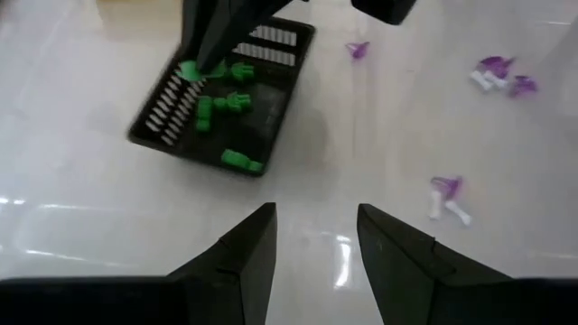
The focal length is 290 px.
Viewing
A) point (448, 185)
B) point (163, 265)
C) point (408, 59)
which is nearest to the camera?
point (163, 265)

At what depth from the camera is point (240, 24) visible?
159mm

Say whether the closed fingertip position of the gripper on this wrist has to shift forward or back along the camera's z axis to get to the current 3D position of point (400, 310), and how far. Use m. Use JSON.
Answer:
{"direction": "back", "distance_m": 0.036}

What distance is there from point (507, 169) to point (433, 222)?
0.091 m

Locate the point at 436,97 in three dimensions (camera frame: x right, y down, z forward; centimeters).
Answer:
(14.8, -7.0, 29.7)

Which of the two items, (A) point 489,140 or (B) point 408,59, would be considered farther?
(B) point 408,59

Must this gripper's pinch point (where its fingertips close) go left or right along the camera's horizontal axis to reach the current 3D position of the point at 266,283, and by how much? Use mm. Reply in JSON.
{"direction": "left", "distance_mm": 17}

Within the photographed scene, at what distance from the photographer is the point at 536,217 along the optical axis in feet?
0.820

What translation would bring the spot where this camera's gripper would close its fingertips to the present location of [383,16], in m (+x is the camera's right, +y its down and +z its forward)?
(0.043, -0.106, 0.060)

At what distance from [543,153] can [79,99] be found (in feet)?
1.511

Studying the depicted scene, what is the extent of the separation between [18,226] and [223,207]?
0.581ft

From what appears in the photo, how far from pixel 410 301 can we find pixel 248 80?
0.271m

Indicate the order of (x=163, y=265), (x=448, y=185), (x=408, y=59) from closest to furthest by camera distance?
1. (x=163, y=265)
2. (x=448, y=185)
3. (x=408, y=59)

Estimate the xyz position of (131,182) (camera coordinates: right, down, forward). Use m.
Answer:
(-0.146, 0.016, 0.265)

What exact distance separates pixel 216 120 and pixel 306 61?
11.7 cm

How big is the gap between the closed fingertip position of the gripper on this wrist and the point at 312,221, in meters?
0.144

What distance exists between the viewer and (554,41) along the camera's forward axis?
1.064ft

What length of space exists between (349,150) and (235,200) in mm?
114

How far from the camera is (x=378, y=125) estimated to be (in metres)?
0.285

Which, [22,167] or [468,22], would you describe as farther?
[468,22]

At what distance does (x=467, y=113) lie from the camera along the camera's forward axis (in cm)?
29.0

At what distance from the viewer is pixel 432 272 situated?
2.40 inches

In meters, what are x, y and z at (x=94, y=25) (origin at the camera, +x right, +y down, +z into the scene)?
(-0.231, -0.163, 0.339)

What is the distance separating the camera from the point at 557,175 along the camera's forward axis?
26.4cm

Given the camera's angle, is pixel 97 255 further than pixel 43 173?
No

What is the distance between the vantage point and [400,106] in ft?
0.962

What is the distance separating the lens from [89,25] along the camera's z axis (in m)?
0.339
